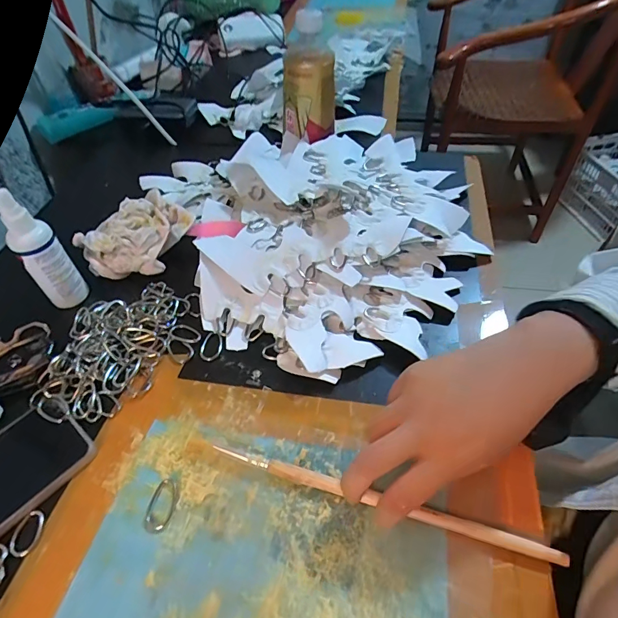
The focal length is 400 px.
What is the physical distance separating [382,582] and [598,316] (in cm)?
23.1

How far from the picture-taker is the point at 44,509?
0.998 feet

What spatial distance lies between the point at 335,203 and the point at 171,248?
0.20 meters

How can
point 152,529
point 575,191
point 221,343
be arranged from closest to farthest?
1. point 152,529
2. point 221,343
3. point 575,191

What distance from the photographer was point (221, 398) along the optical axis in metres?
0.36

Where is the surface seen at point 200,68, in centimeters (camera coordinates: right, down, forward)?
(-21.0, -46.7, 78.6)

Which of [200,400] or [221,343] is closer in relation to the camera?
[200,400]

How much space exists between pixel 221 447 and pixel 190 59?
31.60 inches

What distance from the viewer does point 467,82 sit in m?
1.08

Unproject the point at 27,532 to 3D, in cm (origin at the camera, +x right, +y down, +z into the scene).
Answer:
(-20.5, 16.3, 29.4)

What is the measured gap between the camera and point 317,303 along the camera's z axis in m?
0.40

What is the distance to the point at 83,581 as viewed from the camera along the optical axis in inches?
10.70

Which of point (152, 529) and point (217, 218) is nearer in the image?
point (152, 529)

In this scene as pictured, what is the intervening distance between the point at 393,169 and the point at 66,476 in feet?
1.54

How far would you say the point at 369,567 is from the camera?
26.7 centimetres

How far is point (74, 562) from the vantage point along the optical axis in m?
0.28

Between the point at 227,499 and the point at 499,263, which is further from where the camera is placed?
the point at 499,263

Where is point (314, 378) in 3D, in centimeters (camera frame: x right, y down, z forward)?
(0.5, 6.1, 35.8)

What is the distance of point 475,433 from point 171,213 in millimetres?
391

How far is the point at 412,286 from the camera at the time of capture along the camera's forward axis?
41.7 cm

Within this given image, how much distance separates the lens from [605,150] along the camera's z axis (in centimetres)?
140.8

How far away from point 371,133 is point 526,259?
102.3cm

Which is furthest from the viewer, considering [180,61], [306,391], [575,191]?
[575,191]
